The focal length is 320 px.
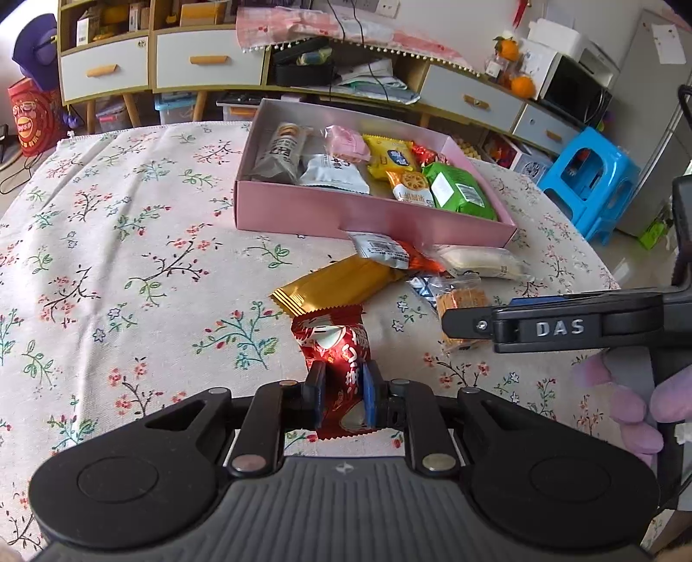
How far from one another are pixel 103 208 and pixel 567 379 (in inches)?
17.21

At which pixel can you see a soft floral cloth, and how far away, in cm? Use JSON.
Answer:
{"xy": [129, 260], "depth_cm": 19.9}

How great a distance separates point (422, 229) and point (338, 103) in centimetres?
92.4

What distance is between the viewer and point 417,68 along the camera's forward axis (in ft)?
3.027

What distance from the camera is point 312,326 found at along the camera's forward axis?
0.500 feet

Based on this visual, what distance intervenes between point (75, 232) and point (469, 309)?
12.16 inches

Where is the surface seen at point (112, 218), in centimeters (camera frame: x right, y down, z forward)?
(-19.6, -6.4, 21.7)

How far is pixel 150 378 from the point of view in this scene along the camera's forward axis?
0.507 ft

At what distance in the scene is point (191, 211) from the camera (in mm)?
242

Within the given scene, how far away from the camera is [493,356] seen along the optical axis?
0.220 meters

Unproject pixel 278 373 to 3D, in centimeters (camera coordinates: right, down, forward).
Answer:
(-3.7, 4.5, 17.7)

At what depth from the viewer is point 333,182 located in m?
0.272

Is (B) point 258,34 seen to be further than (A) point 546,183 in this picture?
No

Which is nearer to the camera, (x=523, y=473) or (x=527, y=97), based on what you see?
(x=523, y=473)

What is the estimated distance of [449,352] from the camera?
21.4cm

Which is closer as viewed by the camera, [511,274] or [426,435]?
[426,435]

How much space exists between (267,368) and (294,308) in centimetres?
4.0

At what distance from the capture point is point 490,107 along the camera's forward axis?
1.017m
